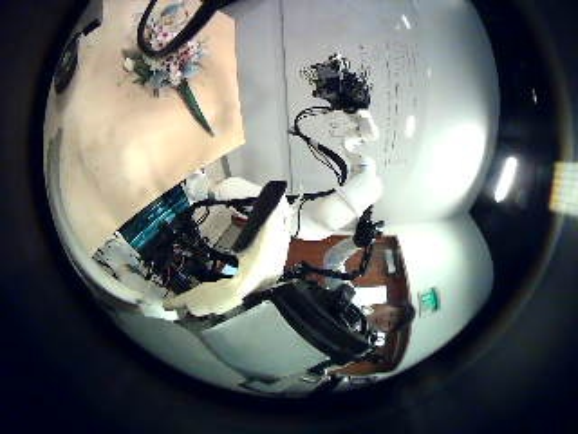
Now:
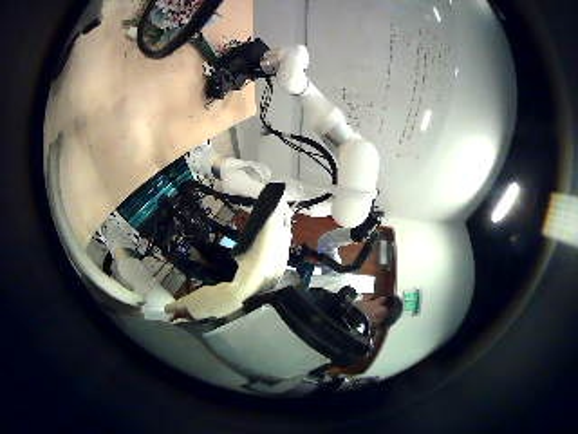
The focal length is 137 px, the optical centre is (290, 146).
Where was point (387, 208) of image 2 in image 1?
[386, 217]
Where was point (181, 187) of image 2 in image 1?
[179, 214]
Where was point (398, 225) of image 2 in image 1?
[400, 231]
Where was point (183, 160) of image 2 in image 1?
[180, 187]
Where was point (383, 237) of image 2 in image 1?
[387, 247]
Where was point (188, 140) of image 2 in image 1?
[184, 167]
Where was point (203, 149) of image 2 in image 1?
[198, 177]
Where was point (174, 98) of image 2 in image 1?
[170, 130]
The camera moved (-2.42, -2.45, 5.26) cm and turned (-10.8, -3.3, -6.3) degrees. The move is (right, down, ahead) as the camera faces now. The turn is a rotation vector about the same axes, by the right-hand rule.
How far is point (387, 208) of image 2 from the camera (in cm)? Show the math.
In image 1: (386, 217)
Lens distortion: too large to triangulate
Depth ~ 129.0 cm
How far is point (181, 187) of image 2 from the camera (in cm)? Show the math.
In image 1: (179, 214)
Lens distortion: too large to triangulate
Depth ~ 42.9 cm
